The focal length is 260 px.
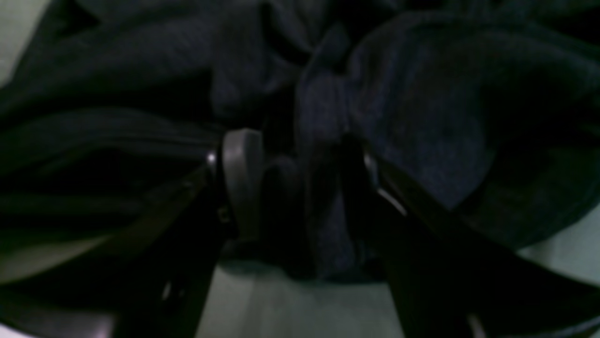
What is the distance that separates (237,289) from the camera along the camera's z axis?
16.1 cm

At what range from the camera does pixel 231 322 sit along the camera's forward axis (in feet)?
0.521

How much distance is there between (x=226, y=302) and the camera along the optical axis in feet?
0.524

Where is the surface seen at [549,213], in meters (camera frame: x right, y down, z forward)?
(0.126, 0.022, 0.128)

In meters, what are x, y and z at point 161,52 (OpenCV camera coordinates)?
(-0.072, -0.060, 0.131)

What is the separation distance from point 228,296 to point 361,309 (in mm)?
83

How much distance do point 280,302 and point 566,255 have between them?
0.188m

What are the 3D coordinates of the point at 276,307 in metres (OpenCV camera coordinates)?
(-0.015, 0.087, 0.161)

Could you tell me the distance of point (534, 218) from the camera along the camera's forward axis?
0.425 ft

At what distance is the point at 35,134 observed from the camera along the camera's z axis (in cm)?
12.9

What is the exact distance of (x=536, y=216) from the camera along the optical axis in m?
0.129

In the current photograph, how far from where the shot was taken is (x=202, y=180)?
8.2 cm

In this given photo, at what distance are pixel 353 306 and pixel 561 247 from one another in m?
0.141

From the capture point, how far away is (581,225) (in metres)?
0.166

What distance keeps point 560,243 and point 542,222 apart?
0.203 feet

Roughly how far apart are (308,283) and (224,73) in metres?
0.132

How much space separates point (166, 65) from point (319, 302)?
0.532 ft

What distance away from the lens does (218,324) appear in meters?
0.158
